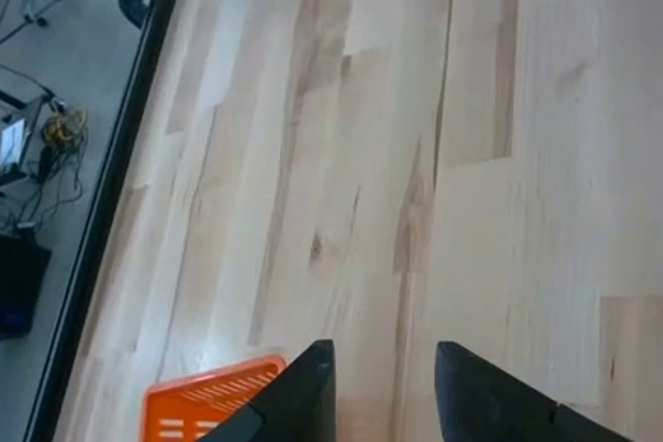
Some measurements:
[request] How much up or down, in end-effector terms, separates the jaws' aim from the orange basket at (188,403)?
[reply] 4.8 inches down
[request] Tell me the along-axis distance from the gripper's tips to the orange basket.
[reply] approx. 6.3 inches
[request] How far left or right should I steer the arm to line up with the orange basket?
[reply] 4.2 inches to the left
